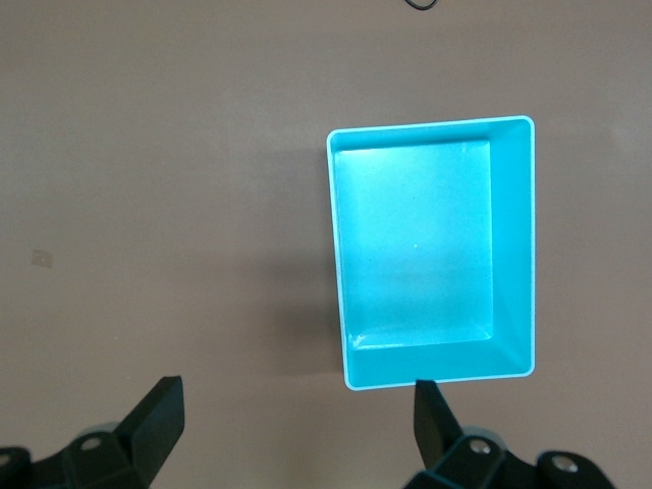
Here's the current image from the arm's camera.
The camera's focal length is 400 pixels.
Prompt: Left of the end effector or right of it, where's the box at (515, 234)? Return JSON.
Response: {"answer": "right"}

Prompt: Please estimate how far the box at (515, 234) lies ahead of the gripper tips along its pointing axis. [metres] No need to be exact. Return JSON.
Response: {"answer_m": 0.34}

